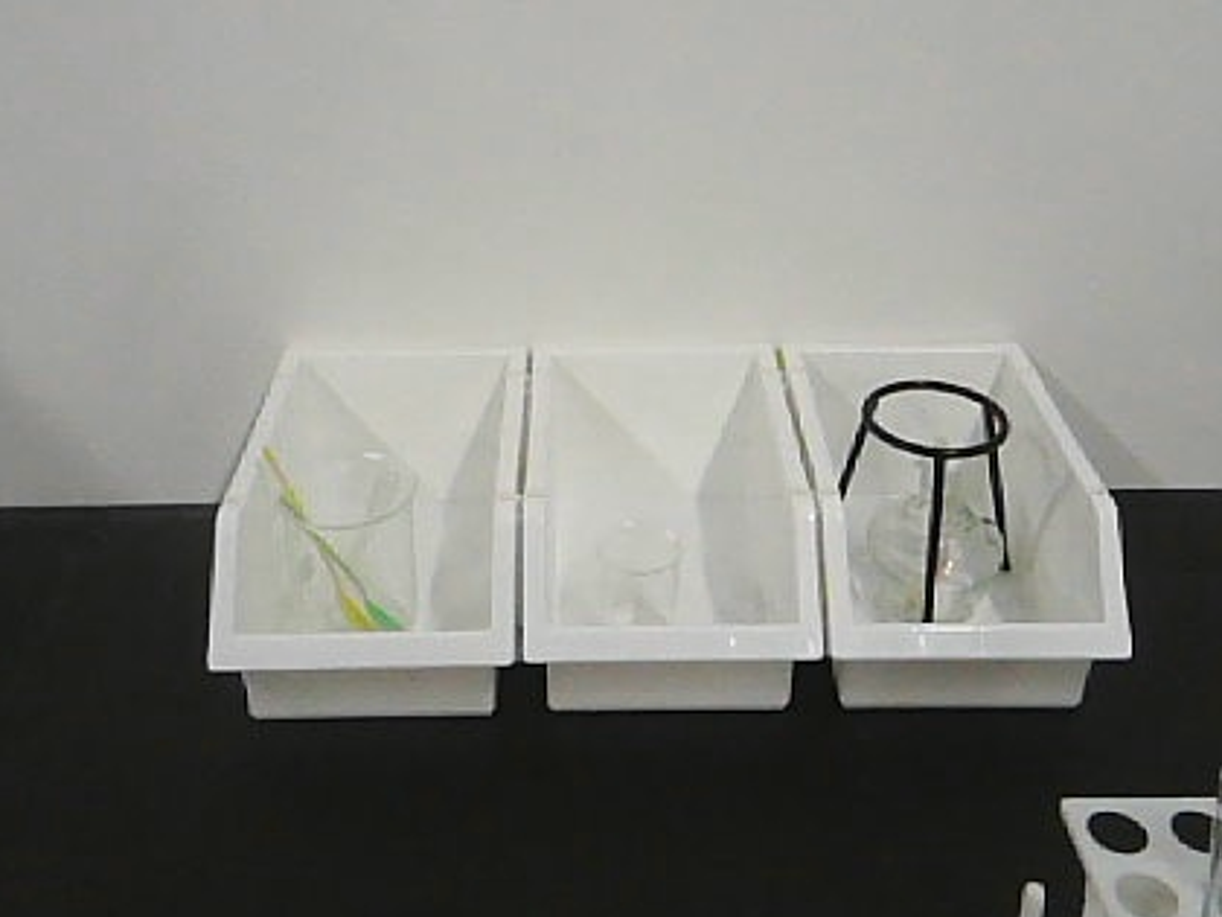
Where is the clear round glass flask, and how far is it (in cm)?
(967, 545), 85.2 cm
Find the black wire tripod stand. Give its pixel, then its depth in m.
(868, 426), 0.920 m
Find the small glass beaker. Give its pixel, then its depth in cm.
(638, 563), 88.0 cm
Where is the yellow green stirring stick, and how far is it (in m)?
(362, 612), 0.830 m
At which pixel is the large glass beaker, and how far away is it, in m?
(338, 519), 0.927 m
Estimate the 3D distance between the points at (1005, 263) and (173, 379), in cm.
53.3
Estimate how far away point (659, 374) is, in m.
0.91
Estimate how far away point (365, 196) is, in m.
0.87
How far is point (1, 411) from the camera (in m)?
0.93
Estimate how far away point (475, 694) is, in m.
0.76
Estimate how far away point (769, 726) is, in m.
0.76
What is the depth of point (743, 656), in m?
0.73
